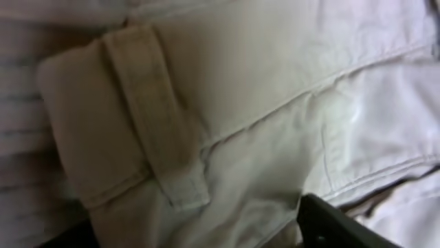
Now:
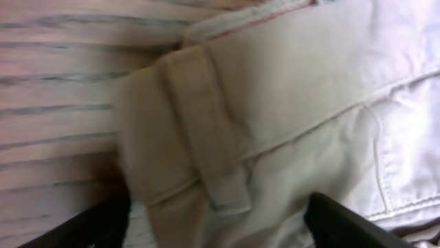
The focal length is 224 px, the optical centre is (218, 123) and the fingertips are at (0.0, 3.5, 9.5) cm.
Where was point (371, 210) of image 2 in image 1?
[321, 193]
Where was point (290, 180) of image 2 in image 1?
[248, 169]
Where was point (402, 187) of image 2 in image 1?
[344, 169]
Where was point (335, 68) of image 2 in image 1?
[288, 57]
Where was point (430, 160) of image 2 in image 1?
[364, 144]
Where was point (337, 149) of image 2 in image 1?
[292, 136]
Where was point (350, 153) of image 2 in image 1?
[304, 140]
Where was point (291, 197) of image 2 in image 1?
[250, 186]
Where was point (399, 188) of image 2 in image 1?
[342, 170]
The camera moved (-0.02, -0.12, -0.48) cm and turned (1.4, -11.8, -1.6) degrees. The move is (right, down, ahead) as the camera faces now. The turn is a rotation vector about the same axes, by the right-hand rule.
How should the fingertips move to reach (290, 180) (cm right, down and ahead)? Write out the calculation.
Match in image 1: (248, 169)
Lens distortion: small
With the camera's turn undone = (248, 169) rotated by (-1.4, 11.8, 1.6) degrees = (296, 179)
Parallax in x = 296 - 290 = 6 px, too small to triangulate
Depth ≈ 8.8 cm
Right of the camera = (x - centre x) * depth / focal length = (290 - 218) * 8.8 / 224 = 2.8 cm
Down from the camera = (y - centre y) * depth / focal length = (180 - 123) * 8.8 / 224 = 2.2 cm
From the fingertips = (right, down, depth) - fingertips = (2.8, 2.2, 8.8) - (0.0, 3.5, 9.5) = (2.8, -1.3, -0.7) cm
Between the fingers? maybe
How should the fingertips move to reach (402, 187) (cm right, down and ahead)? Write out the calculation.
Match in image 1: (344, 169)
Lens distortion: small, but the parallax is too slight for a reliable depth
Depth ≈ 9.2 cm
Right of the camera ≈ 7.7 cm
Down from the camera ≈ 2.6 cm
From the fingertips = (right, down, depth) - fingertips = (7.7, 2.6, 9.2) - (0.0, 3.5, 9.5) = (7.7, -0.9, -0.3) cm
Between the fingers? no
